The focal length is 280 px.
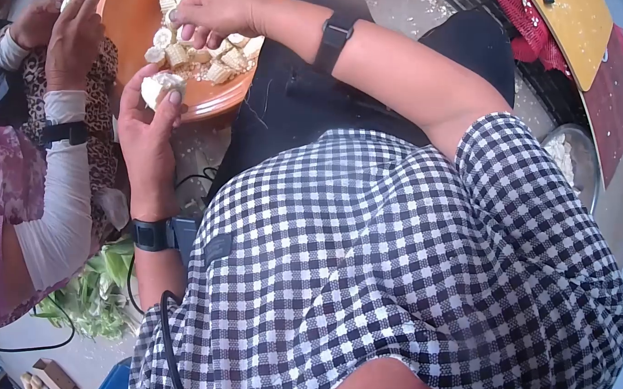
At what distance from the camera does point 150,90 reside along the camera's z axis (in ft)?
0.80

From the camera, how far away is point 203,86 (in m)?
0.62

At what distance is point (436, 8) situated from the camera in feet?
1.95

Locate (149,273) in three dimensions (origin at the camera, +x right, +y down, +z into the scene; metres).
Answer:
(-0.190, 0.099, 0.286)

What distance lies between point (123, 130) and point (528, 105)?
3.413 ft

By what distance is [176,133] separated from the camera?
65.5cm

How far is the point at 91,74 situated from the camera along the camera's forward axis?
369 mm

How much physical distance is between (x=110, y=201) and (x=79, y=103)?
0.21 meters

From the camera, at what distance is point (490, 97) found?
209 millimetres

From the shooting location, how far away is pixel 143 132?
0.795ft

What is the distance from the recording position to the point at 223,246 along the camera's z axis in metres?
0.22

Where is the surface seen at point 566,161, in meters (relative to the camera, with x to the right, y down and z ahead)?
(0.833, -0.072, 0.627)

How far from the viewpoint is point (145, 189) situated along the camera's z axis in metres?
0.25

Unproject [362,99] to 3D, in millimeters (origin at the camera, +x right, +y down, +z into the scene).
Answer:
(58, -104, 298)
